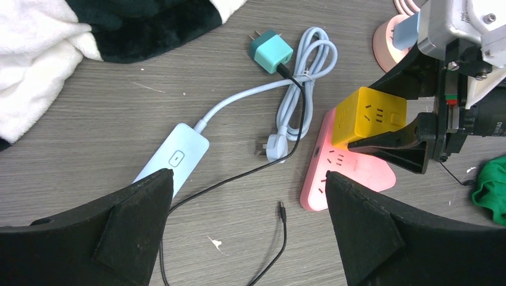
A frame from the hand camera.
**How far ahead of the fingertips, in the direction they point, is the teal adapter located at [271, 52]? No need to be exact.**
Estimated 222 mm.

**How far ahead of the fingertips, in the direction they point, is the yellow cube located at [371, 112]? No need to be exact.**
Estimated 123 mm.

**What lateral offset do the fingertips have to make up to be aligned with the teal adapter located at [271, 52]? No need to be exact.**
I'd say 26 mm to the right.

**distance left right from fingers to the yellow cube located at [371, 112]? No need to be exact.**
Something like 131 mm to the right.

